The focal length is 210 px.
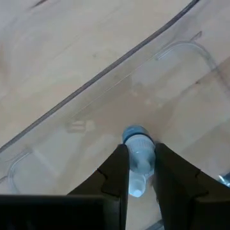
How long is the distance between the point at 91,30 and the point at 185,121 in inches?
4.66

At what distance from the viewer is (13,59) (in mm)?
185

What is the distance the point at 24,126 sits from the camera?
0.634 ft

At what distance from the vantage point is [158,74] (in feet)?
0.617

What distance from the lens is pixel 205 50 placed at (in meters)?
0.186

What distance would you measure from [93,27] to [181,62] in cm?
8.4

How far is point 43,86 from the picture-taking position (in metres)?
0.189

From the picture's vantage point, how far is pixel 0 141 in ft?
0.639

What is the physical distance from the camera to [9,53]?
0.605 feet

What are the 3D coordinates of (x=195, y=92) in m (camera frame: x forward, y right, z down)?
(0.191, 0.074, -0.020)

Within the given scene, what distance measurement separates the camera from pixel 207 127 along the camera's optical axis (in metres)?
0.196

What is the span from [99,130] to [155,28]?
0.345 feet

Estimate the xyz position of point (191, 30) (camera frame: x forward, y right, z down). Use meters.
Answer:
(0.184, 0.068, -0.075)

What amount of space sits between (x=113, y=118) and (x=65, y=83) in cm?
5.4

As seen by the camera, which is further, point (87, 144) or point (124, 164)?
point (87, 144)

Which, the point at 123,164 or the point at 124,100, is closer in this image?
the point at 123,164
